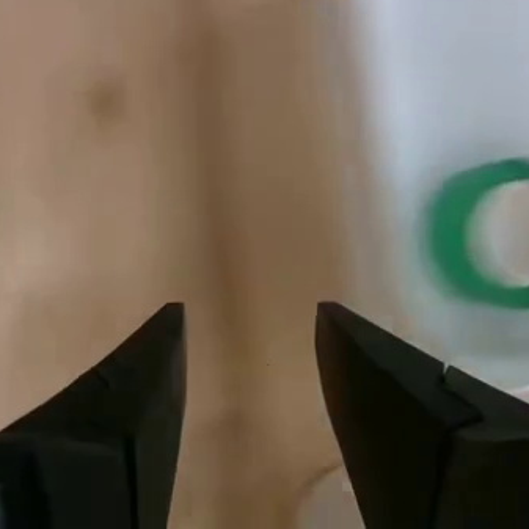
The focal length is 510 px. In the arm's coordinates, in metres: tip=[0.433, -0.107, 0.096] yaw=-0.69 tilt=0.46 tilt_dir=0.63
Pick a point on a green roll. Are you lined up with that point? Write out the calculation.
Green roll: pixel (462, 192)
Spot straight below the gripper: (212, 314)
Offset right in the picture ≈ 0.115 m
Offset up in the picture ≈ 0.055 m
Picture right, in the arm's axes = (cos(yaw), sin(yaw)) = (cos(-0.69), sin(-0.69)) = (0.771, -0.637)
Picture up, in the arm's axes = (-sin(yaw), cos(yaw)) = (0.637, 0.771)
Move = offset right × picture right + offset up × picture up = 0.115 × (0.771, -0.637) + 0.055 × (0.637, 0.771) = (0.124, -0.031) m
New position = tip + move = (0.433, -0.107) + (0.124, -0.031) = (0.557, -0.138) m
Length of the move = √(0.124² + (-0.031)²) = 0.128 m
Lined up (within 0.02 m)? 0.128 ≥ 0.02, so no
